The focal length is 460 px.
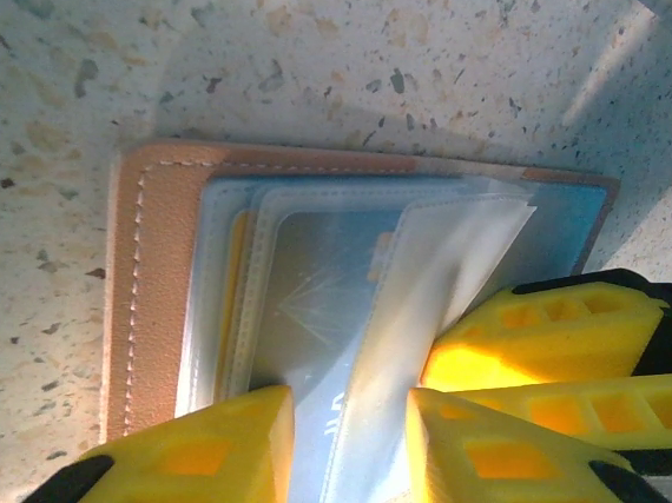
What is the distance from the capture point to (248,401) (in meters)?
0.08

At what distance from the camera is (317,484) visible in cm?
12.0

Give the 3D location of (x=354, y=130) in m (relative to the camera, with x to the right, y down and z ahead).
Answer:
(0.004, -0.023, 0.088)

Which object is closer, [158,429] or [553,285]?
[158,429]

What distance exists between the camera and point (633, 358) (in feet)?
0.40

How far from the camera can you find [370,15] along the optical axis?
79mm

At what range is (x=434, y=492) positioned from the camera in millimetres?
68

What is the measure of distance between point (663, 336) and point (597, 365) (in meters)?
0.02

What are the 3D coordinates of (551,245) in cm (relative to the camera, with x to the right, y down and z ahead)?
(7.0, -0.2, 14.7)

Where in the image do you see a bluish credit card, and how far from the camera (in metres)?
[309,303], 0.086 metres

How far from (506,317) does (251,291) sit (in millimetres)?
87

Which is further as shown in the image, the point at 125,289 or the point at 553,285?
the point at 553,285

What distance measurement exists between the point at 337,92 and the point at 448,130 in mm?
32

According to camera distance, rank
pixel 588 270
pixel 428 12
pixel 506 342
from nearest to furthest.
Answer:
1. pixel 428 12
2. pixel 506 342
3. pixel 588 270

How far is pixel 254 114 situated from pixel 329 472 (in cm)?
9.4

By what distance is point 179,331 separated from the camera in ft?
0.26

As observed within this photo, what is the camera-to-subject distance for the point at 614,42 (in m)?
0.13

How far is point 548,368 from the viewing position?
0.413 feet
